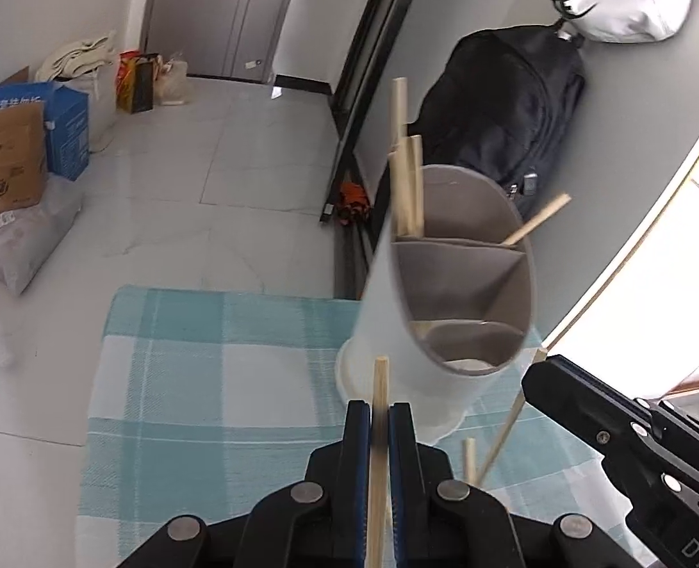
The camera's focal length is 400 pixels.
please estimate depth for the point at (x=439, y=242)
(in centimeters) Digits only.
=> 23.6
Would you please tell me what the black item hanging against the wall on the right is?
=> A black backpack
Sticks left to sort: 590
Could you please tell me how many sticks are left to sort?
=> 590 sticks
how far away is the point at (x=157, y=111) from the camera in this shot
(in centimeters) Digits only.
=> 155.3
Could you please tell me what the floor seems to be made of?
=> The floor seems to be made of glossy, pale tiles.
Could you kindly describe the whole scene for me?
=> A black gripper holds a thin wooden stick above a surface covered in teal and white checked cloth, where a pale divided holder contains more sticks. Behind it, a black bag hangs by a grey wall on the right, while boxes and bags sit on the shiny floor to the left. A grey door is visible at the far end.
